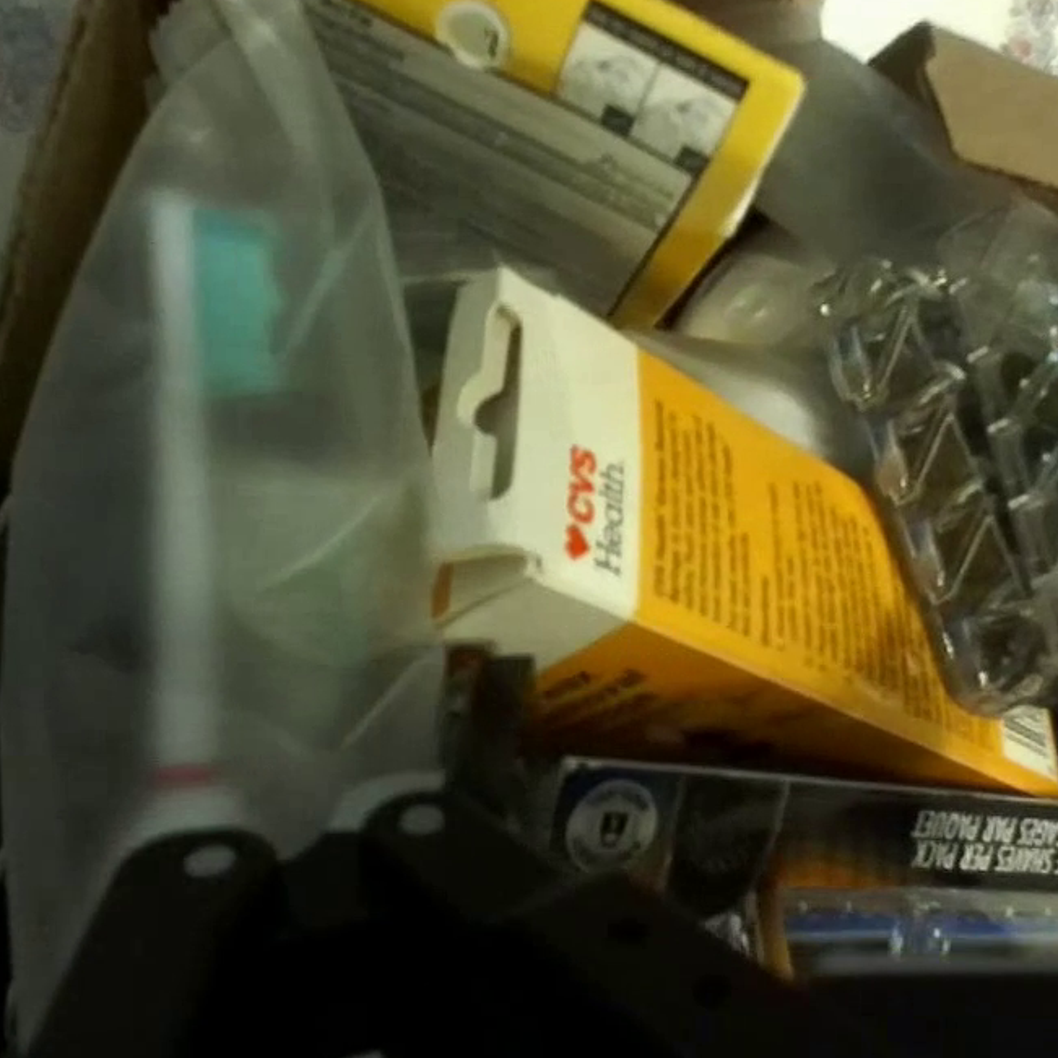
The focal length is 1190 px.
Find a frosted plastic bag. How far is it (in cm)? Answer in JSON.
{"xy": [218, 686], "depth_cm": 12.2}
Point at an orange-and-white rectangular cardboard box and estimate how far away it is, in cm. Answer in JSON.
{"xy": [660, 548], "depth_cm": 16.6}
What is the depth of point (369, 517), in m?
0.137
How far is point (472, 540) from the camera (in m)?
0.148
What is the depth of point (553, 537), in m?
0.152
